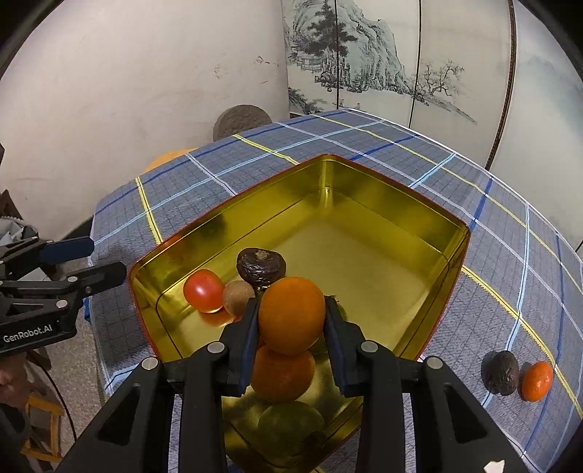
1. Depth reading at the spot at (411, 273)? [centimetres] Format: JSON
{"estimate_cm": 18.2}
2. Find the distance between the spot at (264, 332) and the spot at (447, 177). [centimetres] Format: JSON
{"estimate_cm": 37.6}
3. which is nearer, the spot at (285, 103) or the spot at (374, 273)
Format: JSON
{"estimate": "spot at (374, 273)"}
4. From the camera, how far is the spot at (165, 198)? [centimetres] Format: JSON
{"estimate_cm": 28.3}
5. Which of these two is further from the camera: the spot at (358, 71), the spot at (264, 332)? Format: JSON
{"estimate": "spot at (358, 71)"}
